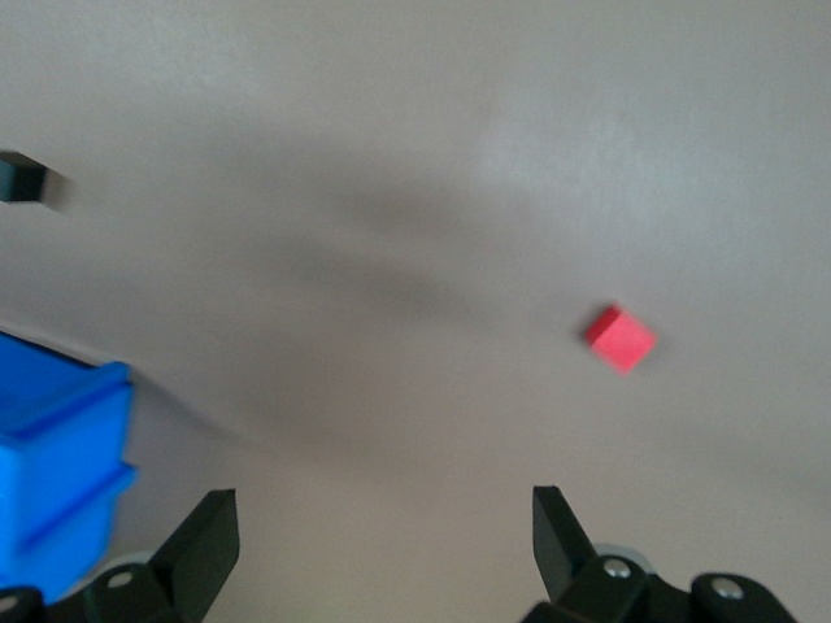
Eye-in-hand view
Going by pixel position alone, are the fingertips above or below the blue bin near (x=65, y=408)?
The fingertips appear below the blue bin near (x=65, y=408) in the image.

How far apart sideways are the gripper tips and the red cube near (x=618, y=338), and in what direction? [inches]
6.5 in right, approximately.

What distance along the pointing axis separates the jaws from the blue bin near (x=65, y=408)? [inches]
10.4 in ahead.

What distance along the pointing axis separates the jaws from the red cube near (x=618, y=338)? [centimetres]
Around 22.0 cm to go.

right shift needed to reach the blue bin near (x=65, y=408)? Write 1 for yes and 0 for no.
0

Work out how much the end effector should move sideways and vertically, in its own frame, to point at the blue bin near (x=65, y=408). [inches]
Move 11.5 in left and 2.1 in down.

